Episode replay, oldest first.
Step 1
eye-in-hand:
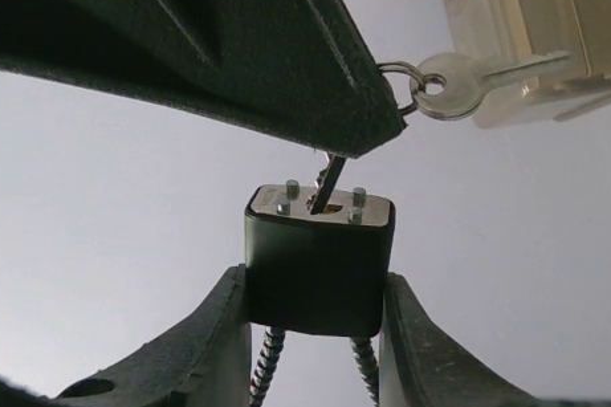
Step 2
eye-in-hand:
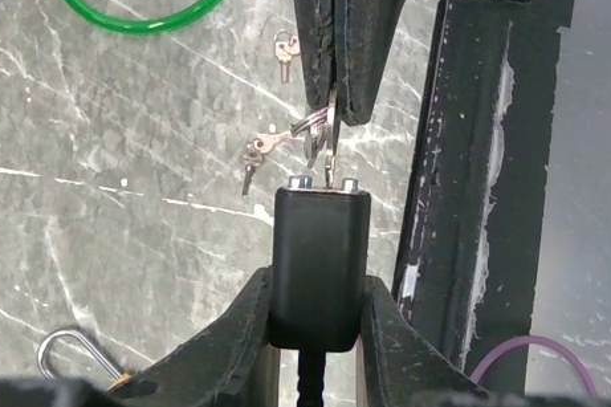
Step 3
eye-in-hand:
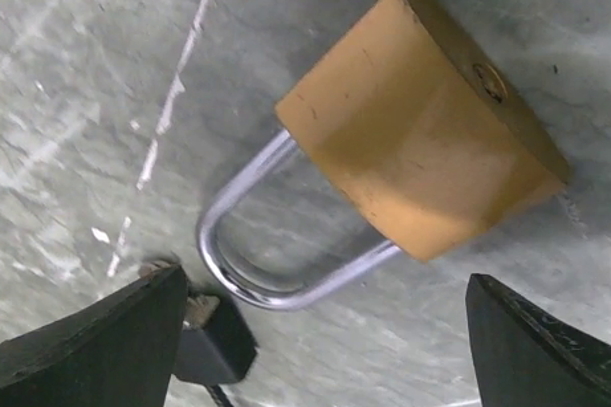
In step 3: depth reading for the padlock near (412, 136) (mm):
125
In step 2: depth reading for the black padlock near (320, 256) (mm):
108
